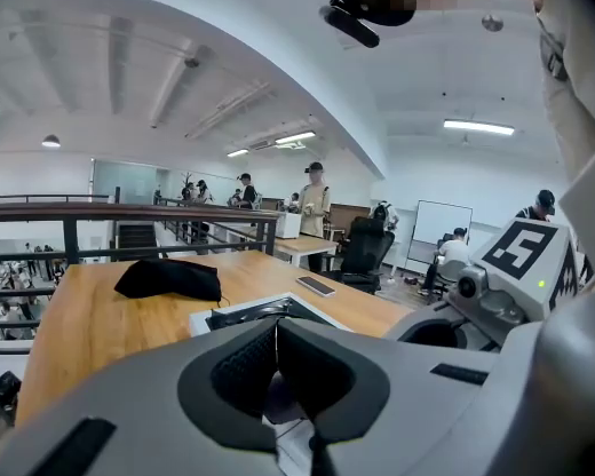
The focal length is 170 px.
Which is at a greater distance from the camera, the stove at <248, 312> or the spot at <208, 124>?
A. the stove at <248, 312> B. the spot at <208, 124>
B

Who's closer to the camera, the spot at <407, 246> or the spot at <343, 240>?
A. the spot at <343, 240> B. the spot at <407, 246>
B

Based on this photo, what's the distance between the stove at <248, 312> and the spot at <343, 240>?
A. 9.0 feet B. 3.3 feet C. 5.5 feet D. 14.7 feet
D

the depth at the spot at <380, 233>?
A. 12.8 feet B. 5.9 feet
B

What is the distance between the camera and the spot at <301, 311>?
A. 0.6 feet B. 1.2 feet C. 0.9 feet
B

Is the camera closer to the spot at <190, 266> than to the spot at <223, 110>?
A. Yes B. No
A

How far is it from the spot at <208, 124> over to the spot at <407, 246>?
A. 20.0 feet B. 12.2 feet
A

